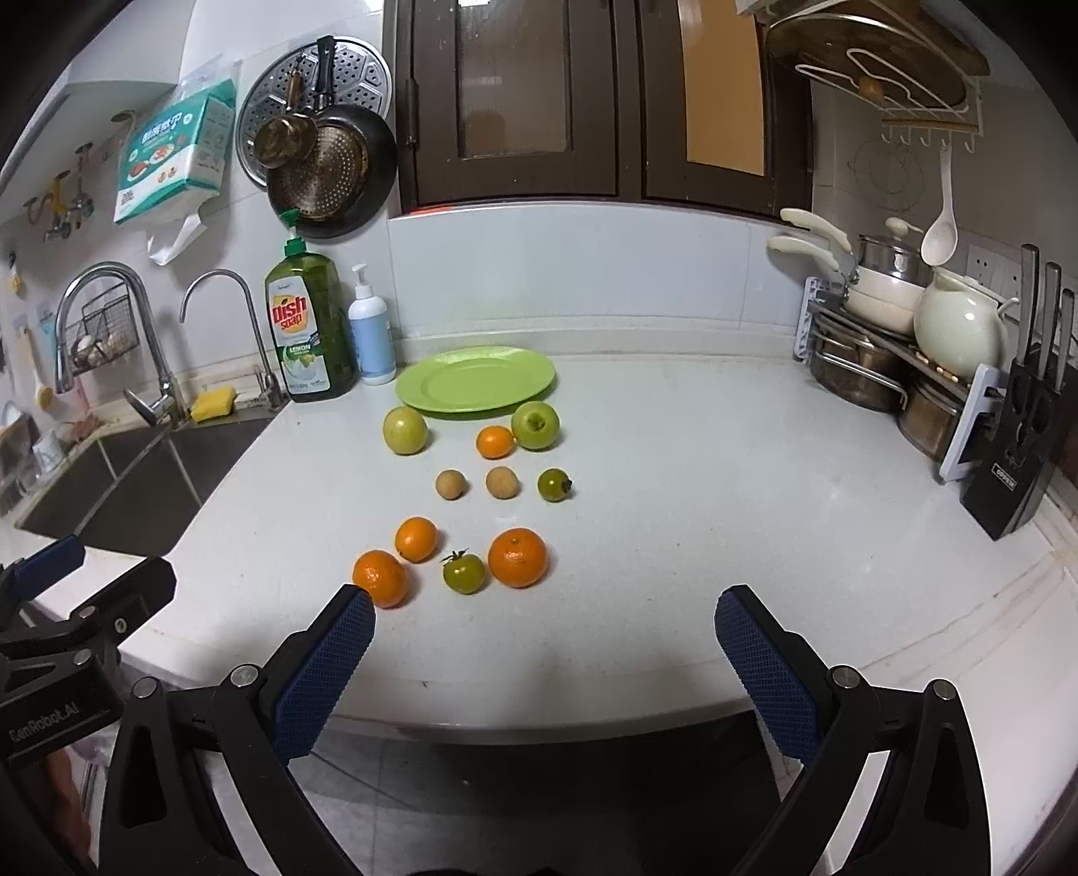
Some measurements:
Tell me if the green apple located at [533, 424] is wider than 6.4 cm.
no
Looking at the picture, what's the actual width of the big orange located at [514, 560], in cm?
4.1 cm
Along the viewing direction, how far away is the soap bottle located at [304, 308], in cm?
48.6 cm
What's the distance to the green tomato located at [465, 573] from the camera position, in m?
0.276 m
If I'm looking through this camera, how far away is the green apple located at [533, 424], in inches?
16.5 in
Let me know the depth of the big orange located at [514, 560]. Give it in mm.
276 mm
